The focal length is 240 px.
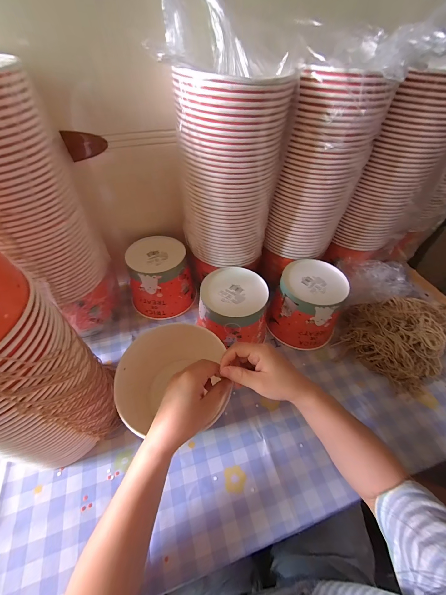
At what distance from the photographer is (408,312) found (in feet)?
1.68

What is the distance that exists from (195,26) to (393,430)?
2.256 feet

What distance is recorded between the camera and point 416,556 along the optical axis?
24.5 centimetres

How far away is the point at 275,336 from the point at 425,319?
1.009 ft

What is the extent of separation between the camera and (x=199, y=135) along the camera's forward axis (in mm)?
333

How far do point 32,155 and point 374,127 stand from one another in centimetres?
46.5

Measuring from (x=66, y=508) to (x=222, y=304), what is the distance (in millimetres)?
385

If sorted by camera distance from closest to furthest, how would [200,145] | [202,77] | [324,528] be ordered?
[202,77] → [200,145] → [324,528]

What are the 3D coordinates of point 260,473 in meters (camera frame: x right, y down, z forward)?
(0.061, 0.282, 0.385)

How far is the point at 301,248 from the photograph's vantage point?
0.51 m

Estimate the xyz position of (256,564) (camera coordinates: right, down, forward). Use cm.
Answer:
(6.3, 50.2, 45.1)

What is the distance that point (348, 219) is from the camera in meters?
0.52

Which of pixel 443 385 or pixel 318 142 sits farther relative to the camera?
pixel 443 385

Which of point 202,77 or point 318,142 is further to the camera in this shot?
point 318,142

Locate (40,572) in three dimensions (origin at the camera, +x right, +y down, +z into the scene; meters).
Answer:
(-0.235, 0.353, 0.309)

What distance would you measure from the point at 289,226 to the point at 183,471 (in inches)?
18.65

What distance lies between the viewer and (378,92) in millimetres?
319

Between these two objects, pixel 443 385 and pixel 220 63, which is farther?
pixel 443 385

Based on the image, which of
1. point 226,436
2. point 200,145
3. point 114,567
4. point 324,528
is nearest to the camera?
point 114,567

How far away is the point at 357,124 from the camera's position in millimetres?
333

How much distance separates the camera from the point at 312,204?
0.43 meters

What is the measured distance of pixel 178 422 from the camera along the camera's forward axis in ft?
0.86

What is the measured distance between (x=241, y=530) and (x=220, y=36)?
2.152ft
